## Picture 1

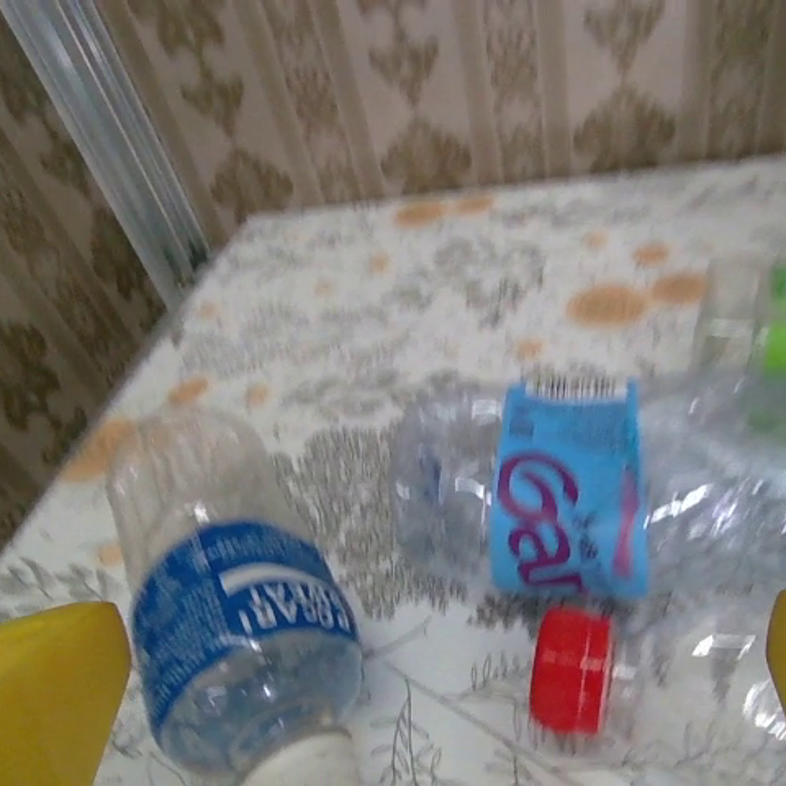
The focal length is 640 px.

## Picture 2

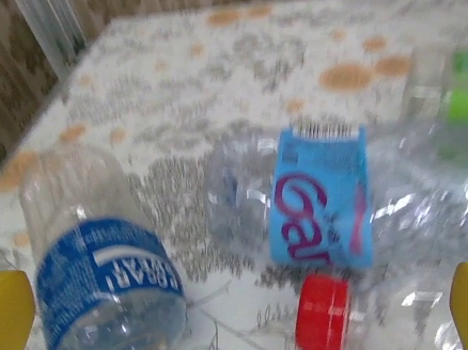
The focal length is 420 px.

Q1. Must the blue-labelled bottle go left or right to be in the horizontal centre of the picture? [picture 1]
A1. Right.

